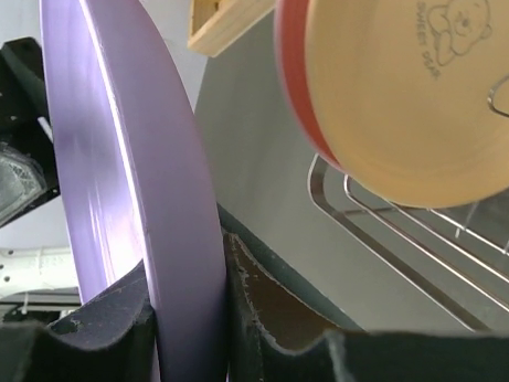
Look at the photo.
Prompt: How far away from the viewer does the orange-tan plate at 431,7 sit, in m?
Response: approximately 0.219 m

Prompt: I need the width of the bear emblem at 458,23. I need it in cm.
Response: approximately 3.4 cm

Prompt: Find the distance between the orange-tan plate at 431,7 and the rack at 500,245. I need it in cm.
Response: approximately 17.8 cm

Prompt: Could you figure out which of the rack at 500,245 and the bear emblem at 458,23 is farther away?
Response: the rack

